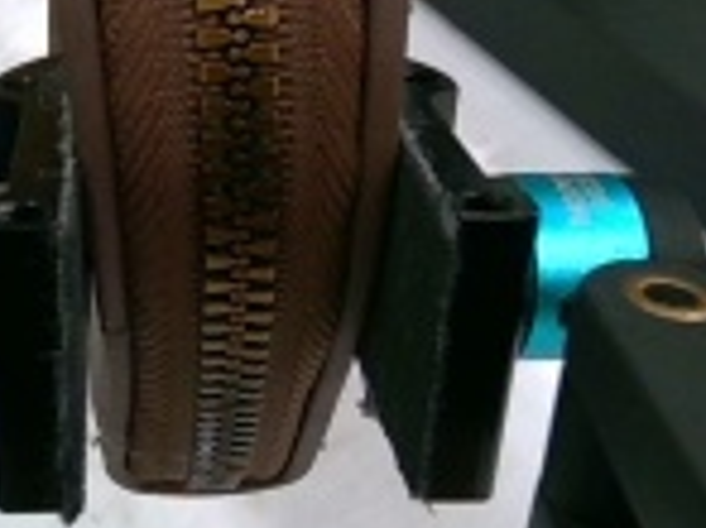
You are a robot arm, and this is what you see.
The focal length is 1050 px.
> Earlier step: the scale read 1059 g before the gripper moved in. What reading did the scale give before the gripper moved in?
1059 g
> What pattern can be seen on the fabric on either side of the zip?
The fabric has a fine woven pattern of slanted, herringbone-like lines.
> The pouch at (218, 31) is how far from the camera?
It's about 8.7 centimeters away.
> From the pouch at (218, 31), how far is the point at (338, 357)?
Around 3.7 centimeters.
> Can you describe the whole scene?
A brown item with a metal zip sits between two black gripper jaws, seen close up. A shiny turquoise cylindrical part is next to the right jaw, and a dark object with a brass-coloured ring is at the right edge. A white surface shows behind them.
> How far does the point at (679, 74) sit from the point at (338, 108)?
I'd say 21.9 centimeters.
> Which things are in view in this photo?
Brown zipped item, black gripper jaws, shiny turquoise cylinder, dark object with a brass-coloured ring, white surface
